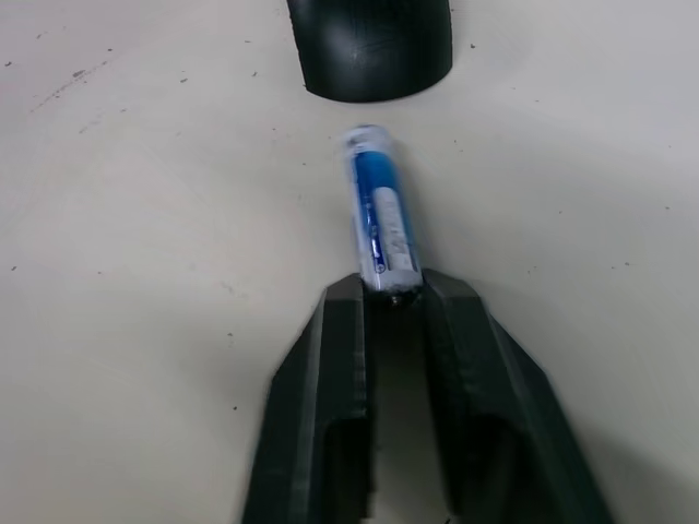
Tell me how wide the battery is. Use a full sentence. The real width of the battery is roughly 1.2 cm.
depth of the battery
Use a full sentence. From the lens, the battery is about 9.7 cm away.
